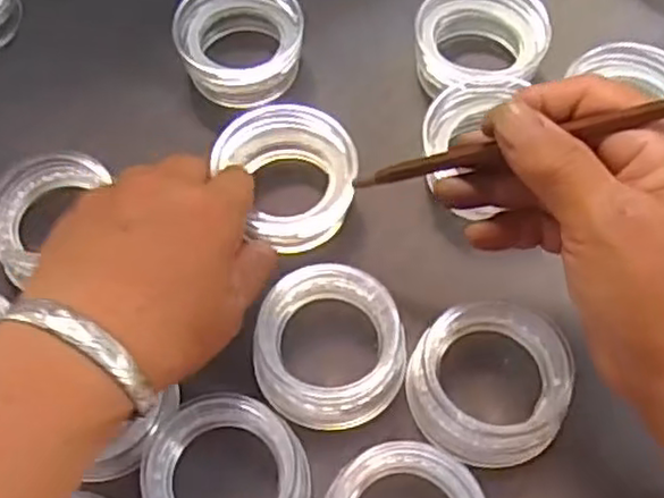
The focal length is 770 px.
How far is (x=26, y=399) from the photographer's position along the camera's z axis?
22.8 cm

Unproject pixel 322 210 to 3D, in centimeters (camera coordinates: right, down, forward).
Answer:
(-0.4, -1.8, 35.9)

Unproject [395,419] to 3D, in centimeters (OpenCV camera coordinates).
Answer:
(2.8, 7.4, 33.6)

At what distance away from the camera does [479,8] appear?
1.350ft

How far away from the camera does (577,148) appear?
0.874ft

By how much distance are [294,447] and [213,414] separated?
37mm

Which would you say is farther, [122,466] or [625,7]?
[625,7]

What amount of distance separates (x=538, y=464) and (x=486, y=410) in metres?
0.03

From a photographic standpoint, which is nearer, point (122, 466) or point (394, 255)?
point (122, 466)

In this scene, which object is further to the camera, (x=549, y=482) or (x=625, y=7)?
(x=625, y=7)

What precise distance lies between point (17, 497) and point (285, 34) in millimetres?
282

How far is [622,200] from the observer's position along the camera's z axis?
249 mm

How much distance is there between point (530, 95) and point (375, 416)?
5.91 inches

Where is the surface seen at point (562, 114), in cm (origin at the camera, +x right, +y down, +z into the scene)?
(8.3, -4.9, 28.1)

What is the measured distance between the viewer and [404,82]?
0.43m

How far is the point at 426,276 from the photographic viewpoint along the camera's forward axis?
0.36 metres

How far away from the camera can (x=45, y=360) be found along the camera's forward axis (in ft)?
0.78

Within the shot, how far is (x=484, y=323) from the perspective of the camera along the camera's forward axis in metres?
0.34

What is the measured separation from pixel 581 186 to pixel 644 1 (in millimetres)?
254

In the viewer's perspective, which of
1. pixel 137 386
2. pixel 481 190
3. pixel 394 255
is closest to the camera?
pixel 137 386

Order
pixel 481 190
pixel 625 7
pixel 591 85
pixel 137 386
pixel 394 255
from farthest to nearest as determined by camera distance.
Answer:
1. pixel 625 7
2. pixel 394 255
3. pixel 481 190
4. pixel 591 85
5. pixel 137 386

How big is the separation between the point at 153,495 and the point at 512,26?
0.967 feet

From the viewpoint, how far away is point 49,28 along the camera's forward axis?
45.9 cm
